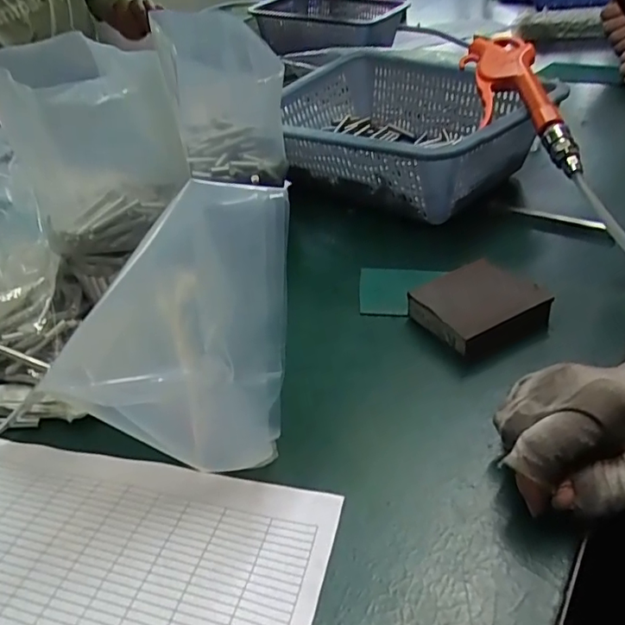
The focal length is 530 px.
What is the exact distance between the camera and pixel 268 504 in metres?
0.307

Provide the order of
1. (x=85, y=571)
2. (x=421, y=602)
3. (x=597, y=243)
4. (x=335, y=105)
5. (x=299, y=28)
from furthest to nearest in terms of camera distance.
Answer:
(x=299, y=28)
(x=335, y=105)
(x=597, y=243)
(x=85, y=571)
(x=421, y=602)

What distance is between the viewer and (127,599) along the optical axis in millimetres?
263

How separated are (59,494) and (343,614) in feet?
0.603

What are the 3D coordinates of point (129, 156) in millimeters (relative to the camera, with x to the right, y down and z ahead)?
(-157, -133, 453)

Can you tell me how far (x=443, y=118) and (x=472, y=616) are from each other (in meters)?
0.608

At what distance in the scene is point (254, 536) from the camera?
0.291m

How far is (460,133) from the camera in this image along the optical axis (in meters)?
0.686

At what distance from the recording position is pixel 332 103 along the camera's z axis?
28.80 inches

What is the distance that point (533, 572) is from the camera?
0.845 ft

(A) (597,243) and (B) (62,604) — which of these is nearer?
(B) (62,604)

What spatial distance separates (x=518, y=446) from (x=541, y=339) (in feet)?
0.493

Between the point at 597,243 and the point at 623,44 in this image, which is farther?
the point at 623,44

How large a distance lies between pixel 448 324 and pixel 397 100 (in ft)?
1.476

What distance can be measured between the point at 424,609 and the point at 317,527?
69 millimetres

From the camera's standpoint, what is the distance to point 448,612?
24.5 centimetres

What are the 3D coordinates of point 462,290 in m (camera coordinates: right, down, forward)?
(0.113, -0.017, 0.400)

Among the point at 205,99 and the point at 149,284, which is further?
the point at 205,99

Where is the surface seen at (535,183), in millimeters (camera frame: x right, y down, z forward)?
(267, -154, 634)

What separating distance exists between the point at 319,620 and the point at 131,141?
0.370 meters

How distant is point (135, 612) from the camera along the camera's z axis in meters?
0.257

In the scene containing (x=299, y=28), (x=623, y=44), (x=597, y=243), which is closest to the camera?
(x=597, y=243)

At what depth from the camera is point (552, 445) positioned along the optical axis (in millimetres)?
253
